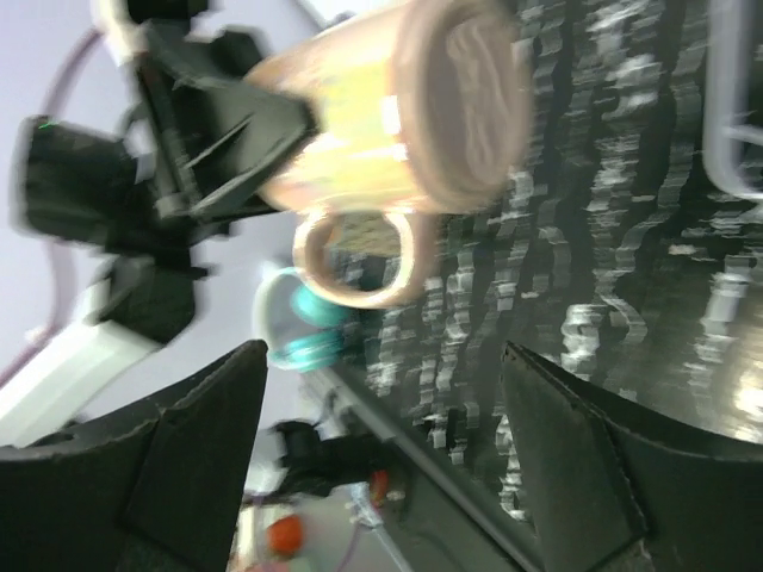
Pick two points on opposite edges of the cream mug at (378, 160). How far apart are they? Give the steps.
True size ≈ 13.2 cm
Endpoints: (272, 205), (529, 98)
Size in pixels = sqrt((529 - 272)^2 + (205 - 98)^2) = 278 px
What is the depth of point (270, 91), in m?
0.19
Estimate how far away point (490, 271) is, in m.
0.47
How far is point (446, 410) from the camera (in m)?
0.52
